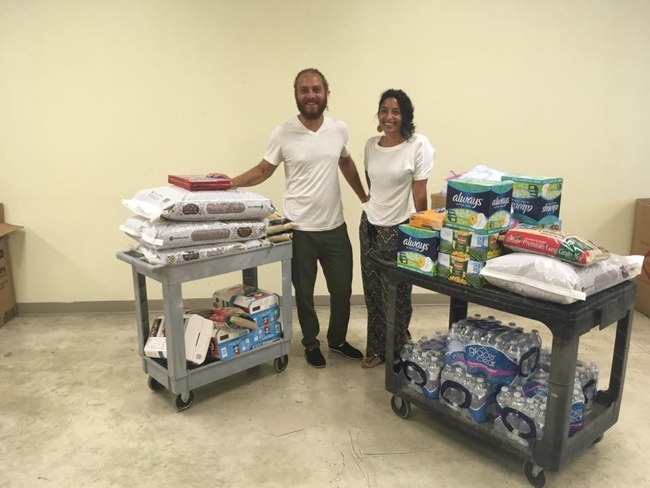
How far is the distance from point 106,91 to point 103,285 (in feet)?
4.76

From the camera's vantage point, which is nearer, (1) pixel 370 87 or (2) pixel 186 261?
(2) pixel 186 261

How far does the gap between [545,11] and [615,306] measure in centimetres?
264

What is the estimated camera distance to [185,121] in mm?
3646

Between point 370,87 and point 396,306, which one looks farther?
point 370,87

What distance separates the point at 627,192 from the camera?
393 cm

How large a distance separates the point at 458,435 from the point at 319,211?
135 centimetres

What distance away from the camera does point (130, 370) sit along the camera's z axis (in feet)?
9.63

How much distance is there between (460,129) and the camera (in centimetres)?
379

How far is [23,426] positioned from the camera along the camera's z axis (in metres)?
2.35

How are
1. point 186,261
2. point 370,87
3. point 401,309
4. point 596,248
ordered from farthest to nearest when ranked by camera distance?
point 370,87 > point 401,309 > point 186,261 > point 596,248

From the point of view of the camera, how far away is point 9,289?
3.69 m

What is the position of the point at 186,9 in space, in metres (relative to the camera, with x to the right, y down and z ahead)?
(-0.97, -1.65, 3.47)

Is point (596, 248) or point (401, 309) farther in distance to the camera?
point (401, 309)

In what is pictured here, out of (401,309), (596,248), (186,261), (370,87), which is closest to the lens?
(596,248)

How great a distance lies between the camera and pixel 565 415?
70.5 inches

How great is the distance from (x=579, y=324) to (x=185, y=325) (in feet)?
5.87

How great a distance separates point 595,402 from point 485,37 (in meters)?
2.66

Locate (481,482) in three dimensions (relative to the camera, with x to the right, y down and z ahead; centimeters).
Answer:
(63, 95, 198)

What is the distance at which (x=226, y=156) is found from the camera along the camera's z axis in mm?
3725

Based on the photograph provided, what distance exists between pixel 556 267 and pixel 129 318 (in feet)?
10.2

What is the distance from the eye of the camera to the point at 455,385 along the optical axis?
2139 mm

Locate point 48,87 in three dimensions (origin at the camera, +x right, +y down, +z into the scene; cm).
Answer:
(-197, -111, 352)
